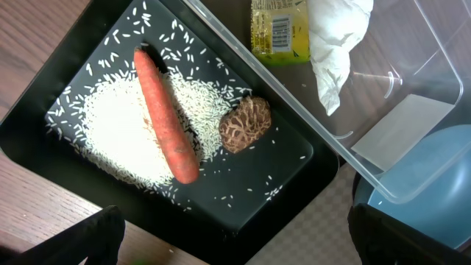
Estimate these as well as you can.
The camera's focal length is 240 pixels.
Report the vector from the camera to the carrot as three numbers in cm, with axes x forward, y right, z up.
(22.8, -5.7, -1.7)

